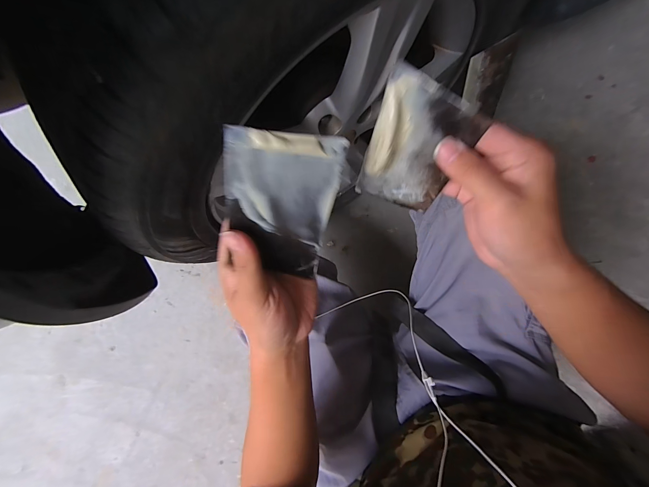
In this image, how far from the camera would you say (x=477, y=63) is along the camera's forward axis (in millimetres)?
470

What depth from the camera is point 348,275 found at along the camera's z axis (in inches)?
30.84

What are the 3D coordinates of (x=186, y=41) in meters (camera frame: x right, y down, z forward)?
(-0.084, -0.122, 0.177)

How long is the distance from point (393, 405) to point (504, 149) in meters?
0.340

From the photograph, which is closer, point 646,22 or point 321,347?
point 321,347

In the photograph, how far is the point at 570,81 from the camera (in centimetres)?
77.2

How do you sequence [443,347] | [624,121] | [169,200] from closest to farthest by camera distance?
[169,200]
[443,347]
[624,121]

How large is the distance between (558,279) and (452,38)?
1.287 feet

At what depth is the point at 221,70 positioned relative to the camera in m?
0.198

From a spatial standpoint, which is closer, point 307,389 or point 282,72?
point 282,72

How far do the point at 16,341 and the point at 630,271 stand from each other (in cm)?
153.4

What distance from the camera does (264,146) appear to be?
179mm

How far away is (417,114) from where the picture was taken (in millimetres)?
211

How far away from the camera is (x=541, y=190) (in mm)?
201

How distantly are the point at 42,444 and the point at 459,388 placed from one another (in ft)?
3.611

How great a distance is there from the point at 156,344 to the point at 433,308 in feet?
2.426

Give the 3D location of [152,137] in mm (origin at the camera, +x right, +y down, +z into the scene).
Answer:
(-130, -81, 222)

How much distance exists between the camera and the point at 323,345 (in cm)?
43.5

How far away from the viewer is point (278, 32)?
201 mm

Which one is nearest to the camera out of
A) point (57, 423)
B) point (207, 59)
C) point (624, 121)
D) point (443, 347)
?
point (207, 59)

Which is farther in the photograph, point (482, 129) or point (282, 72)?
point (282, 72)

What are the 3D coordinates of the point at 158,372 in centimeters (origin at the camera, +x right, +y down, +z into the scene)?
(-44.6, 34.6, 78.7)

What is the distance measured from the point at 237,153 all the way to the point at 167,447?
907 millimetres
